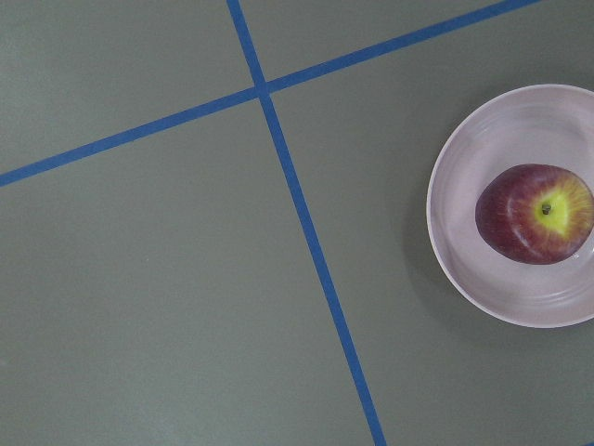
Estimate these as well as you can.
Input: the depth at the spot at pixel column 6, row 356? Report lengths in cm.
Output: 39.5 centimeters
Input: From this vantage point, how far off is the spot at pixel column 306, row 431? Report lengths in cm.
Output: 39.2 centimeters
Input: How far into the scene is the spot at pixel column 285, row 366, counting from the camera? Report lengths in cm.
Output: 39.0 centimeters
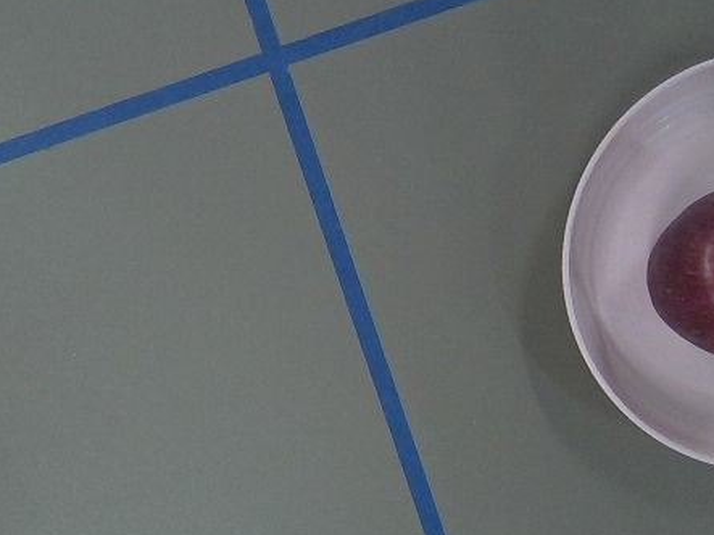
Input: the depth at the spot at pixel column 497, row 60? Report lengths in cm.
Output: 38.3 centimeters
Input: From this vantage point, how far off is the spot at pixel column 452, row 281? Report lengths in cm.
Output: 38.2 centimeters
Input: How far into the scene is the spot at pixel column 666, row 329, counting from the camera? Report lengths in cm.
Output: 37.7 centimeters
